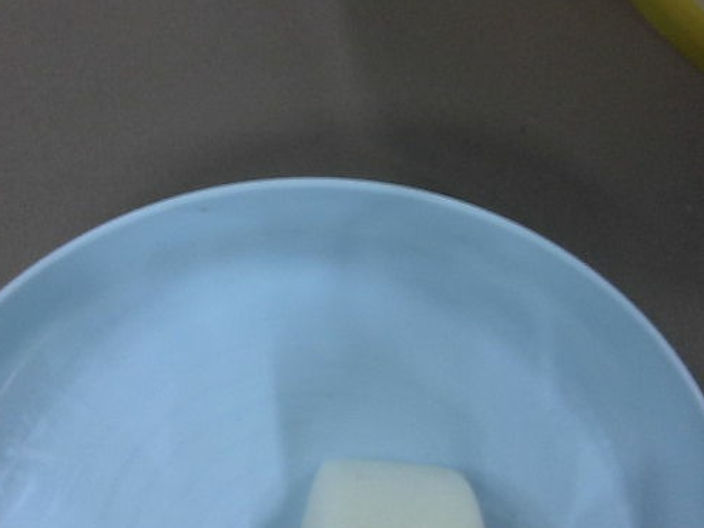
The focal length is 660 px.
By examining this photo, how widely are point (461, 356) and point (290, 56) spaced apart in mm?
76

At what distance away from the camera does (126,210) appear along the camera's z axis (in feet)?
0.473

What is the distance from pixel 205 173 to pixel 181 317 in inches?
1.25

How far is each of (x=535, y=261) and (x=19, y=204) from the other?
11.0cm

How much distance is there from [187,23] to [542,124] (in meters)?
0.080

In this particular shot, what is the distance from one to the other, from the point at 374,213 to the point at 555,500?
0.080 m

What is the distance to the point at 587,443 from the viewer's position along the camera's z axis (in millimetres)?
151

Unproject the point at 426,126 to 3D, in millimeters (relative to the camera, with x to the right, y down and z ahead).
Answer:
(16, -30, 145)

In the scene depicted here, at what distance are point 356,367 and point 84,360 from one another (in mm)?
59

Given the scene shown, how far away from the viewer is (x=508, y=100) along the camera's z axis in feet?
0.475

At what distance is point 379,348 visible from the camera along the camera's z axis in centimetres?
14.8

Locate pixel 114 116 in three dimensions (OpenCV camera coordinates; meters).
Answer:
(-0.051, -0.032, 0.141)

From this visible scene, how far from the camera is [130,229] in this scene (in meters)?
0.124

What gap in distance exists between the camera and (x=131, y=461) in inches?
5.84

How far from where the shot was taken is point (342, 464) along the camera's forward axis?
144mm

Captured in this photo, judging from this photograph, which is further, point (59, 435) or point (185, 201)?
point (59, 435)

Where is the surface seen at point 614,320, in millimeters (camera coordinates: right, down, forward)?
(54, 11, 136)

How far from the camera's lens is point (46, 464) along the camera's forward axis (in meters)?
0.147

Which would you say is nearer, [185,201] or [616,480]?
[185,201]

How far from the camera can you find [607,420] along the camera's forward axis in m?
0.148

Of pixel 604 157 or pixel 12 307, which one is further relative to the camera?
pixel 604 157
